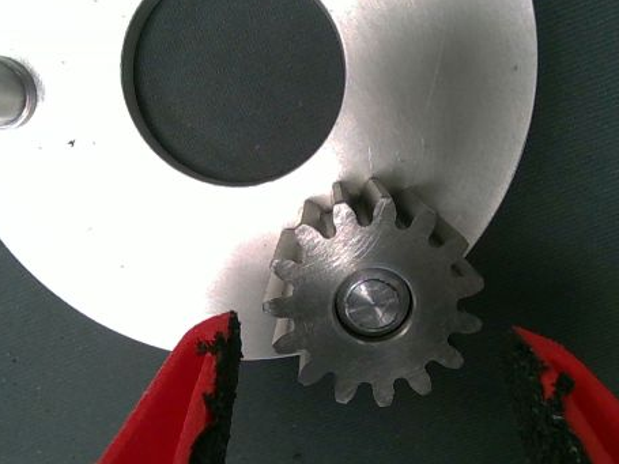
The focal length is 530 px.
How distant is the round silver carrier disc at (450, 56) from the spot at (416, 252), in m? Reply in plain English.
It's about 0.048 m.
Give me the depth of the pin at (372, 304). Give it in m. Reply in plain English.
The depth is 0.097 m.
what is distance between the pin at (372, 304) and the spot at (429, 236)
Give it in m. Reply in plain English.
Estimated: 0.016 m.
